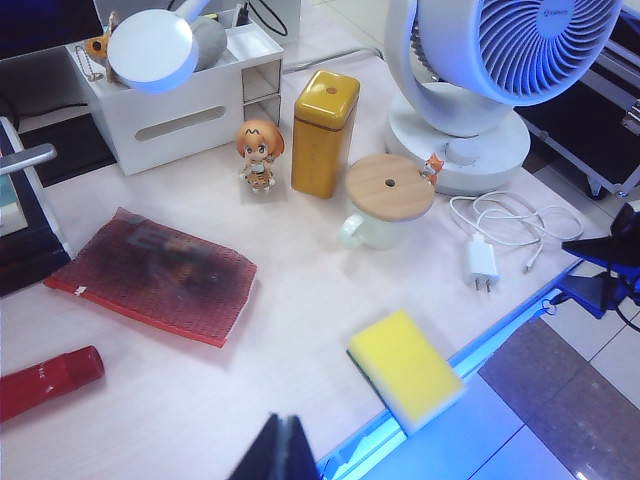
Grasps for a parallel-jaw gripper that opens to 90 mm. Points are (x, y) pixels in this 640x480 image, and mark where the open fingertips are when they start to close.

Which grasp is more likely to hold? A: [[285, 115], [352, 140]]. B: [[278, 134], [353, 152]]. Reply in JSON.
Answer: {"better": "A", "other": "misses"}

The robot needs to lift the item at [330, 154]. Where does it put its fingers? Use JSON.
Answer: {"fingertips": [[288, 110], [360, 125]]}

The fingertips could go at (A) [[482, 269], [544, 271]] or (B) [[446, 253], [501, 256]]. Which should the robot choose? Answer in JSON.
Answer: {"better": "B", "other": "finger_hits_object"}

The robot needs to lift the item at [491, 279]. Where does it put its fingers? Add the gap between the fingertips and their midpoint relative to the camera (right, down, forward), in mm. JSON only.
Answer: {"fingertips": [[453, 245], [503, 271]], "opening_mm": 67, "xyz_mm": [185, 21, 565]}

